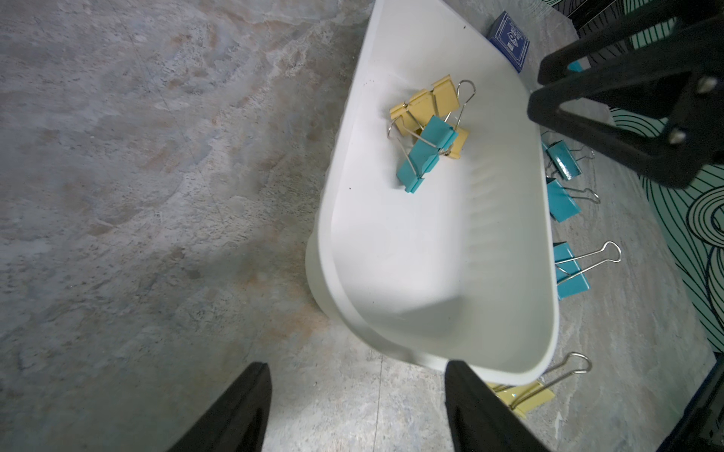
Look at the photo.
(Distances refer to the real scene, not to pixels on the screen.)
distance the point at column 517, row 150 to the point at column 128, row 364: 11.4 inches
distance the point at column 65, row 141 to the point at column 530, row 318: 10.9 inches
distance the point at column 473, row 301 to the point at column 163, row 277: 8.1 inches
estimated depth of the point at column 473, row 301: 8.0 inches
lens-to-point at column 128, row 364 distance: 4.5 inches
distance camera to the point at column 517, row 150: 8.7 inches
nearer item, the point at column 163, row 277 vs the point at column 530, row 318: the point at column 163, row 277
the point at column 78, row 21 camera range: 5.5 inches
